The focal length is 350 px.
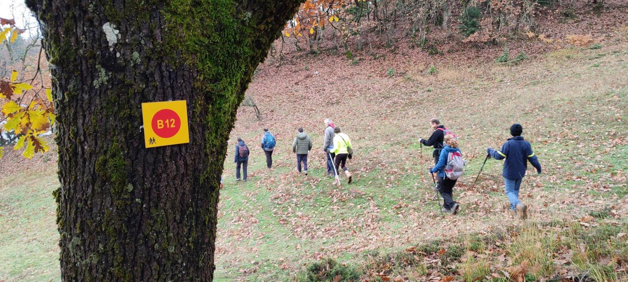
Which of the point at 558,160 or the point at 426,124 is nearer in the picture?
the point at 558,160

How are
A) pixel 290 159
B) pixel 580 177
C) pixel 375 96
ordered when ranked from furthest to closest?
pixel 375 96, pixel 290 159, pixel 580 177

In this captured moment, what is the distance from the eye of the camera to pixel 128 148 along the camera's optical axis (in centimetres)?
168

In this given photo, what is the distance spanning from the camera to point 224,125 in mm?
1975

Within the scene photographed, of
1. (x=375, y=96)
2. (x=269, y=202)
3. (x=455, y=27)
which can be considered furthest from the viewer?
(x=455, y=27)

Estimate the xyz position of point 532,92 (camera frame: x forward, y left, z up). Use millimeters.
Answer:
(16062, -10047, 2232)

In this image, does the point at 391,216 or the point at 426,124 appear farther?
the point at 426,124

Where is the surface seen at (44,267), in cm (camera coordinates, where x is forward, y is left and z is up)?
(809, 625, -294)

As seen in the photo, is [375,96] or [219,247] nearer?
[219,247]

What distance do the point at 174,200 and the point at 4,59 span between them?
3422 cm

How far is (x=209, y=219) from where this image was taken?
1975mm

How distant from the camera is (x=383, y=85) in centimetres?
2238

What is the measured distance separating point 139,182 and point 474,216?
6.10 meters

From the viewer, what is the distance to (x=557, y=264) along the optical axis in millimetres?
3078

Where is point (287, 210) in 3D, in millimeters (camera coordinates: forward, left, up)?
(9047, 679, -1802)

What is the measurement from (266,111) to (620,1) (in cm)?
2834

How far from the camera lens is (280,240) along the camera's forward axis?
7.45 m

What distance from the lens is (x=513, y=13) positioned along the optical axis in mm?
21344

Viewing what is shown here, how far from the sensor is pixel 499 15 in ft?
72.0

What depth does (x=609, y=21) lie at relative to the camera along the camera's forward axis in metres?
24.0

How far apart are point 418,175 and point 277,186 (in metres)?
4.28

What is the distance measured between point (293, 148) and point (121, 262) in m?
9.38

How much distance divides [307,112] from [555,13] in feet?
68.9
